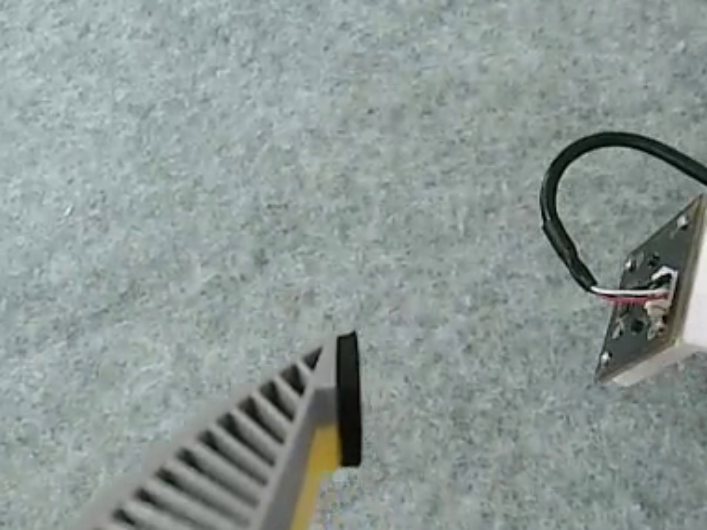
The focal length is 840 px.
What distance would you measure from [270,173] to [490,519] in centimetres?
15.1

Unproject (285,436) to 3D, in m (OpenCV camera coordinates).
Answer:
(-0.008, 0.021, 0.107)

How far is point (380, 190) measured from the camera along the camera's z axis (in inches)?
12.17

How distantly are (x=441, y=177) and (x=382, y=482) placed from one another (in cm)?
10.7

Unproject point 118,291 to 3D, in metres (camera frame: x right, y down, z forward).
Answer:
(-0.092, 0.010, 0.335)

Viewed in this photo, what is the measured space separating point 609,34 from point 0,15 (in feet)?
0.938

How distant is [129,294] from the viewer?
0.333m

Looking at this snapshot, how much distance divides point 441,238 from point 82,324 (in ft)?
0.478

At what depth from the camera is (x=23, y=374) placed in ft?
1.107

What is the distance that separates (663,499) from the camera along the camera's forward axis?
0.808 feet

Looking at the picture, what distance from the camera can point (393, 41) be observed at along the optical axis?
1.076 feet

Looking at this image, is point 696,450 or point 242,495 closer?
point 242,495

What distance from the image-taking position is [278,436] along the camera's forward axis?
11.0 cm

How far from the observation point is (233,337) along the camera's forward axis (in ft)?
1.020

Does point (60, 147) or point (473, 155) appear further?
point (60, 147)

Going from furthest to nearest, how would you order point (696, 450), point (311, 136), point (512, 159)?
point (311, 136) > point (512, 159) > point (696, 450)

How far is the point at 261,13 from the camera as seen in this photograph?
355 mm

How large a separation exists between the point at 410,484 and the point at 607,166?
0.124 meters

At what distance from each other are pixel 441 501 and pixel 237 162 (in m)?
0.152

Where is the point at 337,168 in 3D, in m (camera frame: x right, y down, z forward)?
(-0.006, -0.037, 0.318)

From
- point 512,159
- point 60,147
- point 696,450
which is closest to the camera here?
point 696,450

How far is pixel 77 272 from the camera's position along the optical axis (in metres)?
0.344

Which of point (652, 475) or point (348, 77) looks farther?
point (348, 77)
